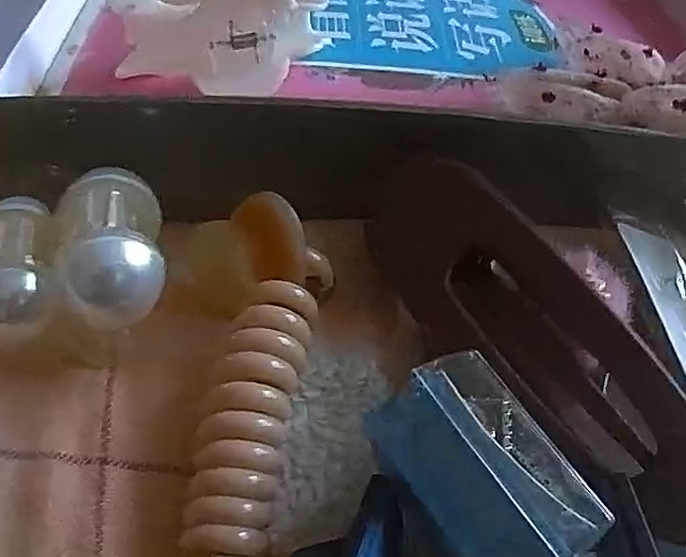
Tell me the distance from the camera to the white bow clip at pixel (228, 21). 18.6 centimeters
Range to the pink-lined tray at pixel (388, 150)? 15.0 centimeters
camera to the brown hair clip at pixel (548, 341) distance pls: 13.0 centimeters
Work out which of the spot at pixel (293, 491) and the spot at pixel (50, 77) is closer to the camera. the spot at pixel (293, 491)
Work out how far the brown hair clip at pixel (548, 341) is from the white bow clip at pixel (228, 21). 13.2 centimeters
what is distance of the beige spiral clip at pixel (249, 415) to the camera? 12.1 centimeters
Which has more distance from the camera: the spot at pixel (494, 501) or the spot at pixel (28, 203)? the spot at pixel (28, 203)
